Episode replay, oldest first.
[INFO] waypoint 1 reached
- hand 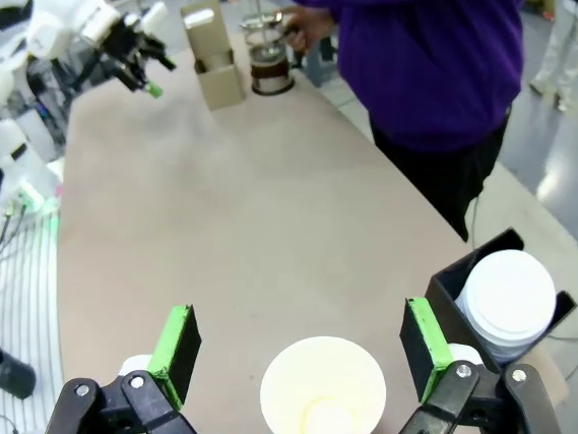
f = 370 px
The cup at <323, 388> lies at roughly 32.6cm from the camera.
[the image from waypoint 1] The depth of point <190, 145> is 71.3cm.
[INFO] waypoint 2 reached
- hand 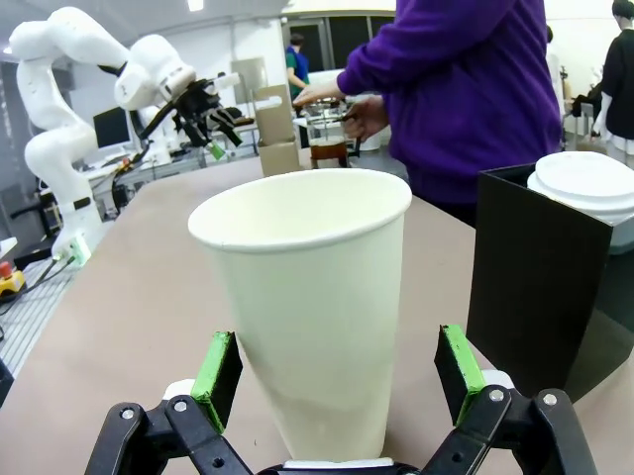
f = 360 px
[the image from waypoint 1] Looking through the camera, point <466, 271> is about 32.8cm away.
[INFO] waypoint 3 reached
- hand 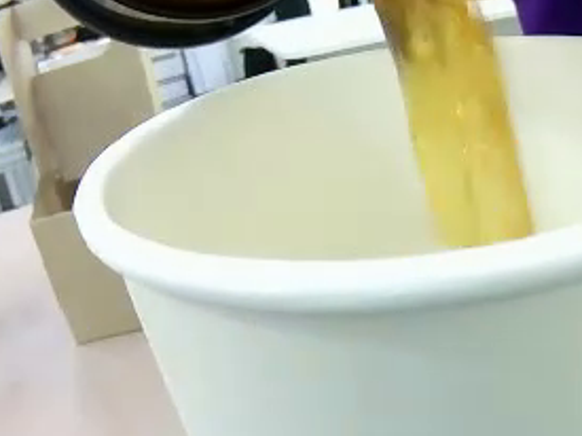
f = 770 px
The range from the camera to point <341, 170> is 13.3cm.
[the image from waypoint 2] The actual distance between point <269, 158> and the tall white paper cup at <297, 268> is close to 71.3cm.
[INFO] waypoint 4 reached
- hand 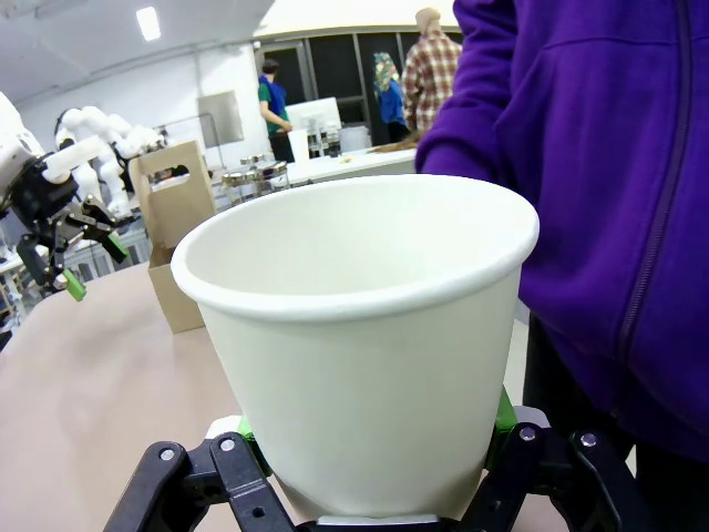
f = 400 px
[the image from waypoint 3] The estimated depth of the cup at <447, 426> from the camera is 6.4cm.
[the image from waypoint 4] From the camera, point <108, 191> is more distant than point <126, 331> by 192.4cm.
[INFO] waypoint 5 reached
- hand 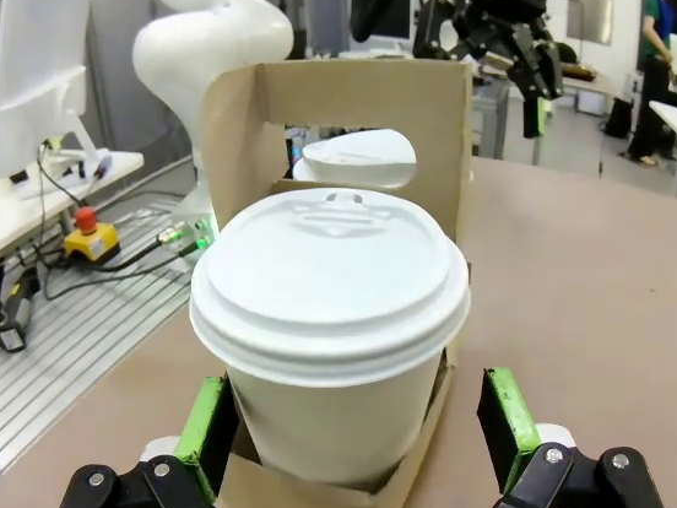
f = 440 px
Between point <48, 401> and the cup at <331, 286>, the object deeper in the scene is point <48, 401>.
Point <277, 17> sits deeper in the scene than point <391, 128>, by 44.0cm.
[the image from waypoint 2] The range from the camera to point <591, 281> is 14.6cm.
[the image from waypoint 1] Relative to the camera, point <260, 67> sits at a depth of 74.5cm.
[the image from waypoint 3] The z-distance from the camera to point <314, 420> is 6.7cm.
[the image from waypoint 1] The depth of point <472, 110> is 50.3cm.
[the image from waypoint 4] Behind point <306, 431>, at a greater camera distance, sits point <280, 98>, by 385.0cm.
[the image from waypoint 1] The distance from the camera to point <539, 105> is 201.3cm.
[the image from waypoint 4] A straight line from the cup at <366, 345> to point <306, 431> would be 2.8cm long.
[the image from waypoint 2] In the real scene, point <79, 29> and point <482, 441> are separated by 100.0cm, point to point.
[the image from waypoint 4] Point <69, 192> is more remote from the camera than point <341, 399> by 31.7cm.
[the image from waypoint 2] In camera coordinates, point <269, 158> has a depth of 78.0cm.
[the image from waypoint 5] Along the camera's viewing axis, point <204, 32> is 52.8cm out.
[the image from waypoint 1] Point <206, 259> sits 53.2cm from the camera.
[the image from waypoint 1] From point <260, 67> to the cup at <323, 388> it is 64.6cm.
